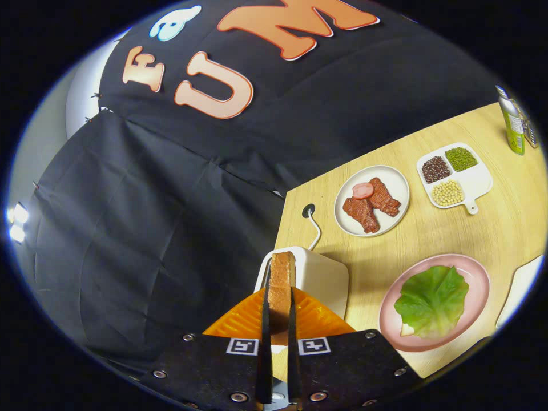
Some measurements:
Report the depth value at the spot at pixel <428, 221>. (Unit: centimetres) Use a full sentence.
The depth of the spot at pixel <428, 221> is 26.7cm.
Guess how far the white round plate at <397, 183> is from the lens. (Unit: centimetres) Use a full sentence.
The distance between the lens and the white round plate at <397, 183> is 36.3cm.
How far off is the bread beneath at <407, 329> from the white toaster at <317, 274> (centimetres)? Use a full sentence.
The white toaster at <317, 274> and the bread beneath at <407, 329> sit about 19.6cm from each other.
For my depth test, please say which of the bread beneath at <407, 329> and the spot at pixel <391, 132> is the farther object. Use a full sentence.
Between the bread beneath at <407, 329> and the spot at pixel <391, 132>, the object deeper in the scene is the spot at pixel <391, 132>.
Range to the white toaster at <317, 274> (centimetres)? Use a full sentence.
The scene depth at the white toaster at <317, 274> is 26.9cm.
